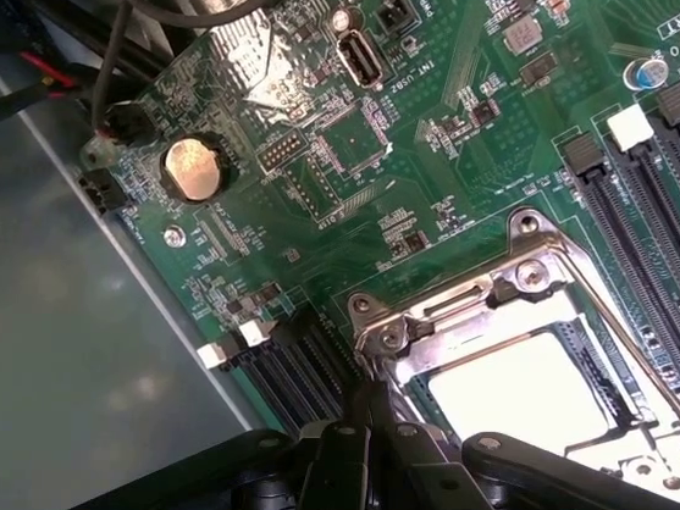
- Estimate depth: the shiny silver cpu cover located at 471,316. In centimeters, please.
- Roughly 14.2 centimeters from the viewpoint.
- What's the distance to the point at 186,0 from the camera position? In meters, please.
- 0.154 meters, roughly.
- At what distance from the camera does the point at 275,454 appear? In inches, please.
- The point at 275,454 sits about 3.9 inches away.
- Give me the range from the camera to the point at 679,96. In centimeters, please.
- 10.0 centimeters, roughly.
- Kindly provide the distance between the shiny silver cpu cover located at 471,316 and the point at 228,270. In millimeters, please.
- The distance is about 82 millimeters.
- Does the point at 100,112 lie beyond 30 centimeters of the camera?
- no
